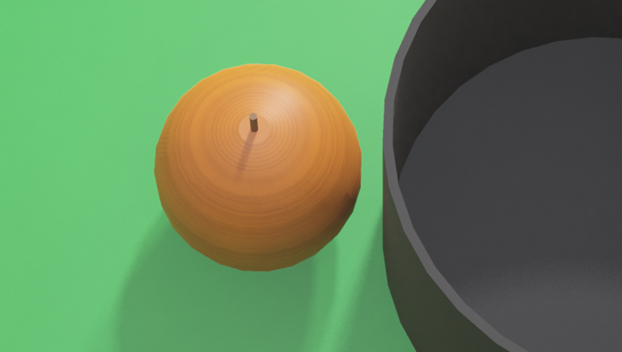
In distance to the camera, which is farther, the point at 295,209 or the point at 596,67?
the point at 596,67

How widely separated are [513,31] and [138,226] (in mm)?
153

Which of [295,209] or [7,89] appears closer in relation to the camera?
[295,209]

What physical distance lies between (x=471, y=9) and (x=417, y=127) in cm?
5.6

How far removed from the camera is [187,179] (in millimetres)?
568

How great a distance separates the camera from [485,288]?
0.607 metres

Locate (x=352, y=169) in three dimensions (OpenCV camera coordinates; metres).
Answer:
(0.014, -0.002, 0.579)

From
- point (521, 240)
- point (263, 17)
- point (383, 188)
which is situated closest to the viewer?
point (383, 188)

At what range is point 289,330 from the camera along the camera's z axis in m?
0.606

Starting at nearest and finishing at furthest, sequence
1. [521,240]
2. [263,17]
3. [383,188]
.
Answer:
[383,188]
[521,240]
[263,17]

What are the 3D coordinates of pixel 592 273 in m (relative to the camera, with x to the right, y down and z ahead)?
(0.099, 0.035, 0.609)

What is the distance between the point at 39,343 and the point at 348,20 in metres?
0.168

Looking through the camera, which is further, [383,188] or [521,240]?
[521,240]

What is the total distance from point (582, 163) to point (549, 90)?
3.1 centimetres

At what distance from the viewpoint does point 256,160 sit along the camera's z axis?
1.840 feet

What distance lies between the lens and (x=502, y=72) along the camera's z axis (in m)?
0.639

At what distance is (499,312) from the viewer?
0.604m

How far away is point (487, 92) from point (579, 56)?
0.124ft

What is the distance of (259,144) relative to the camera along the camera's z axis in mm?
562

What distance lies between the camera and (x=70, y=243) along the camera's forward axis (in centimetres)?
62.0

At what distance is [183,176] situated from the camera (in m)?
0.569

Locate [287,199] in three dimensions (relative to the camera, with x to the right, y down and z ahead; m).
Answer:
(-0.008, 0.008, 0.563)

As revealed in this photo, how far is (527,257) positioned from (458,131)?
0.054 metres
